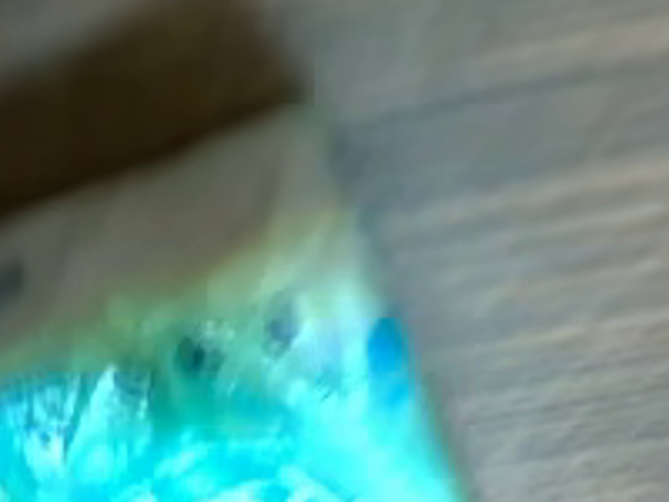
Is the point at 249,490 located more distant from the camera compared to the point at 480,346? No
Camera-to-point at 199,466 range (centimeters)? 11.3 centimetres
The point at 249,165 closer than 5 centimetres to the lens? No
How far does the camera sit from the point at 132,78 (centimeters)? 11.7 centimetres
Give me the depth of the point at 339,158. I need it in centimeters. 12.7 centimetres
